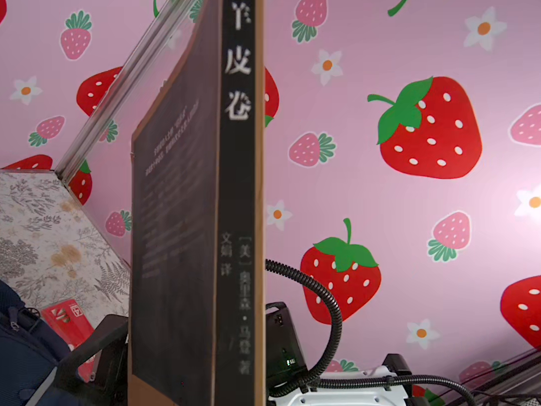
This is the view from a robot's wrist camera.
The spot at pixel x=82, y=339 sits 0.561 meters from the camera.
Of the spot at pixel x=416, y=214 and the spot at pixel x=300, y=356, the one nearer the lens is the spot at pixel x=300, y=356.
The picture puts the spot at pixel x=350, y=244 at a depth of 0.726 meters.
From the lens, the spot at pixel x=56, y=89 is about 0.700 meters away.
